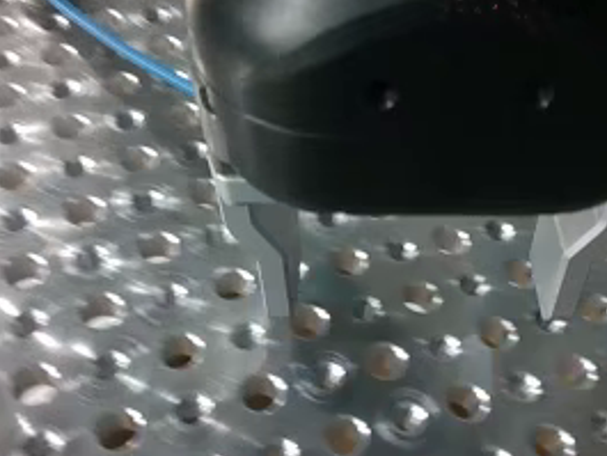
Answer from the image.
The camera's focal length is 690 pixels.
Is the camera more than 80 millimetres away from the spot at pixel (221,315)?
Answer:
Yes
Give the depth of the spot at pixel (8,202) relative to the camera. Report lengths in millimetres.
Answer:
172 millimetres
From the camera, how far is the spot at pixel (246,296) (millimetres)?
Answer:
161 millimetres
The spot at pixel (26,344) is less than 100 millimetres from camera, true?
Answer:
No
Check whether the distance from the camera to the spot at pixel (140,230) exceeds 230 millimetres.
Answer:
No
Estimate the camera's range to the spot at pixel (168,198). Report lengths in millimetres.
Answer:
176 millimetres
